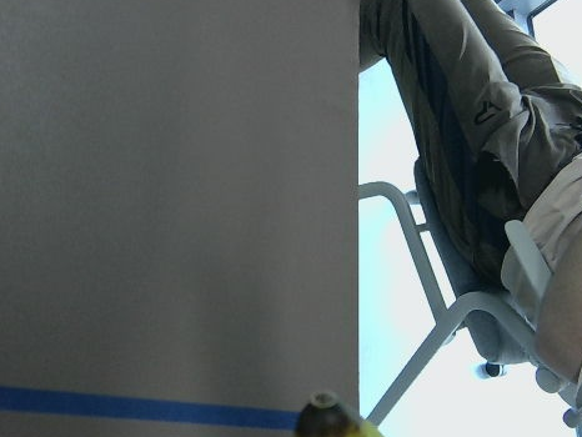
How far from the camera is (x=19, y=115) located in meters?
0.314

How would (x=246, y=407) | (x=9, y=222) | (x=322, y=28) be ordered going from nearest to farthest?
1. (x=9, y=222)
2. (x=246, y=407)
3. (x=322, y=28)

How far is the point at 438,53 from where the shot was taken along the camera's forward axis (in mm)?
947

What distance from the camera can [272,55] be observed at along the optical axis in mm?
419

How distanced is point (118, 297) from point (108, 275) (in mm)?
13

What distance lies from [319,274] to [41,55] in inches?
8.41

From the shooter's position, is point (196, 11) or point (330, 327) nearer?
point (330, 327)

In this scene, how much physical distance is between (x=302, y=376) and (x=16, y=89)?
23.2 centimetres

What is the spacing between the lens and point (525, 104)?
38.11 inches

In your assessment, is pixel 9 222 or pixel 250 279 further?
pixel 250 279

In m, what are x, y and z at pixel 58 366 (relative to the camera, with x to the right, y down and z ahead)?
(-0.114, 0.072, 0.285)

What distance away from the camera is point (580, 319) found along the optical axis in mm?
806

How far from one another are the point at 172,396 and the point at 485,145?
0.762m

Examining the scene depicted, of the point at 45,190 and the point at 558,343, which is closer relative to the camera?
the point at 45,190

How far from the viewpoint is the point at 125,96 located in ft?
1.148

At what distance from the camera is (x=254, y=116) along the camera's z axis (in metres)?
0.393

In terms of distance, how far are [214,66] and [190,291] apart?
0.156 meters

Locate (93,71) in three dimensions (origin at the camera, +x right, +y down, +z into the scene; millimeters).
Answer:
(-118, -88, 344)

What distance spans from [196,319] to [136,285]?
0.039 m

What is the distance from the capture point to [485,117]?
93.2 cm

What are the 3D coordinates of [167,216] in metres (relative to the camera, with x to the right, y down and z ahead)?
(-0.072, -0.001, 0.339)

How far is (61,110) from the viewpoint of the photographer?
0.327 m

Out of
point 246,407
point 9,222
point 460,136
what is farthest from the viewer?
point 460,136
